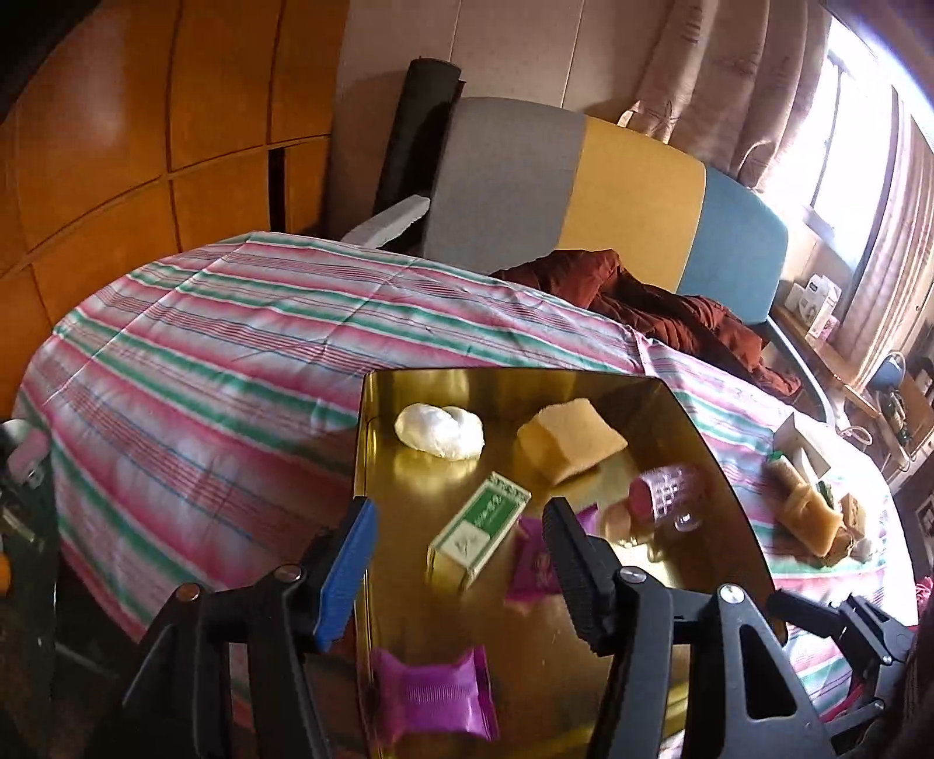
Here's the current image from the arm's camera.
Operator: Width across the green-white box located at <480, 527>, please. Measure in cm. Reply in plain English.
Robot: The green-white box located at <480, 527> is roughly 3.1 centimeters across.
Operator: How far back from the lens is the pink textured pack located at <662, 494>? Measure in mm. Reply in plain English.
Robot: The depth of the pink textured pack located at <662, 494> is 236 millimeters.
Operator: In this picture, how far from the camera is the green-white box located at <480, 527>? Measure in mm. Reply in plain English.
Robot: The green-white box located at <480, 527> is at a depth of 203 millimeters.
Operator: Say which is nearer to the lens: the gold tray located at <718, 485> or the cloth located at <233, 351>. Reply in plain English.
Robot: Looking at the gold tray located at <718, 485> and the cloth located at <233, 351>, the camera sits closer to the gold tray.
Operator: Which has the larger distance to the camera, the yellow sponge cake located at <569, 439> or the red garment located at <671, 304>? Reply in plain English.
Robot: Looking at the yellow sponge cake located at <569, 439> and the red garment located at <671, 304>, the one further back is the red garment.
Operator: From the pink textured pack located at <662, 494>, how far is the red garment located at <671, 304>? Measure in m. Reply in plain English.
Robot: The estimated distance from the red garment located at <671, 304> to the pink textured pack located at <662, 494> is 0.479 meters.
